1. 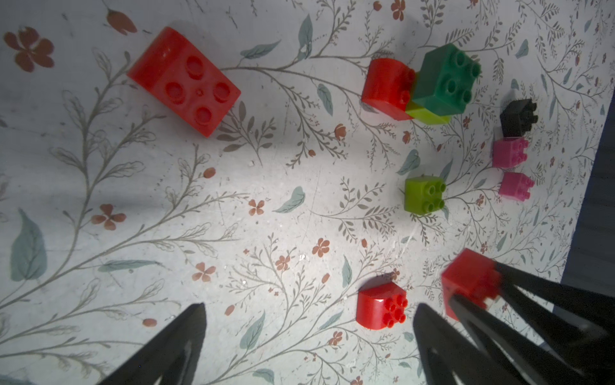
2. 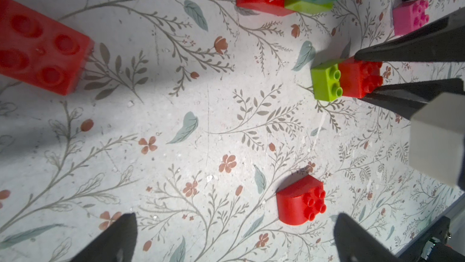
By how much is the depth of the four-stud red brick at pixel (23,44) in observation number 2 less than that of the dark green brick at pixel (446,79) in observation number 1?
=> 43 mm
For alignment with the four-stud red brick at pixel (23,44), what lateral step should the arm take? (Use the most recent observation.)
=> 98 mm to the left
